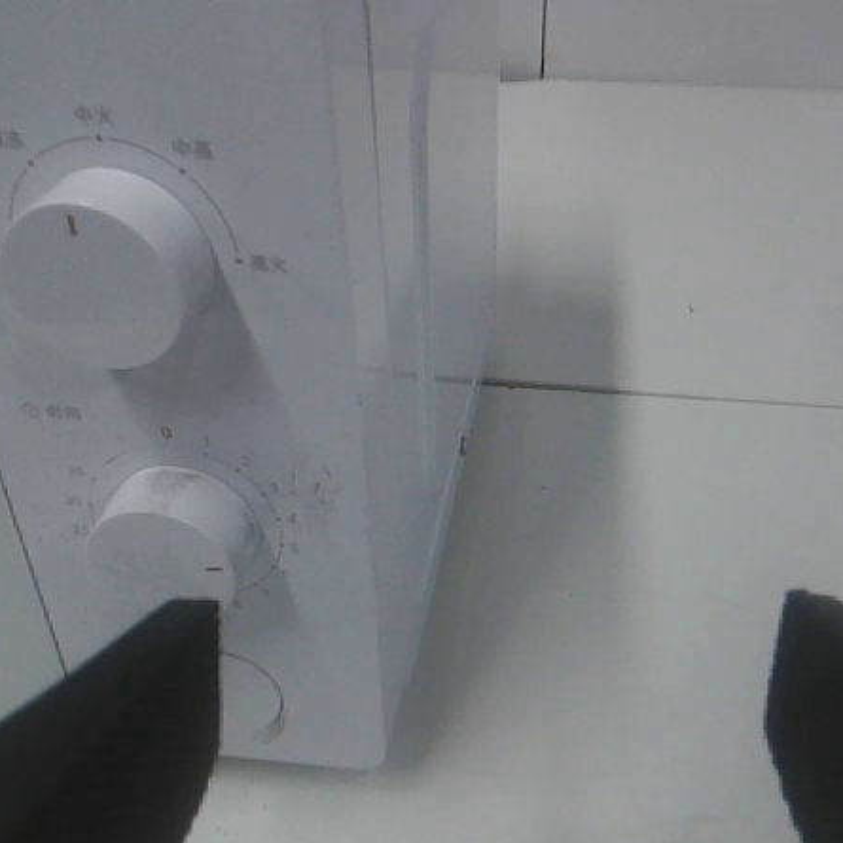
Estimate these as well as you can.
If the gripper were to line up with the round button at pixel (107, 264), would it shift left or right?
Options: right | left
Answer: left
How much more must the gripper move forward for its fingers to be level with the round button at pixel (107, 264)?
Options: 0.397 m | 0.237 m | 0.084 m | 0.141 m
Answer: 0.084 m
